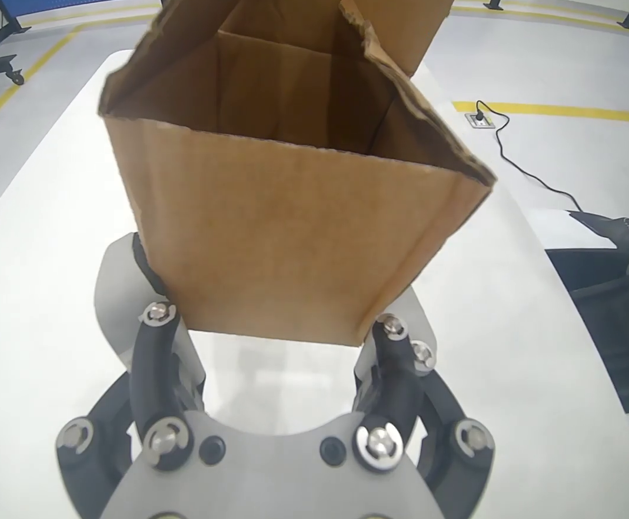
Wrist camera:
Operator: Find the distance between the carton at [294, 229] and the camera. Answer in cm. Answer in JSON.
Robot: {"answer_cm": 6.9}
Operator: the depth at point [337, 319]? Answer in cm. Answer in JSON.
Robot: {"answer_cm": 10.3}
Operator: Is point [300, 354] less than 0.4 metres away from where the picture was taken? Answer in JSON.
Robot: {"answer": true}
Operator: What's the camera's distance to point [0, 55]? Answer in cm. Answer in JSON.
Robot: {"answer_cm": 184.1}
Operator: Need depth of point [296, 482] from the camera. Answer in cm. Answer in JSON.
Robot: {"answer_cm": 5.4}
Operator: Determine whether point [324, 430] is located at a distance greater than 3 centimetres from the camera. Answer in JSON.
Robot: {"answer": true}
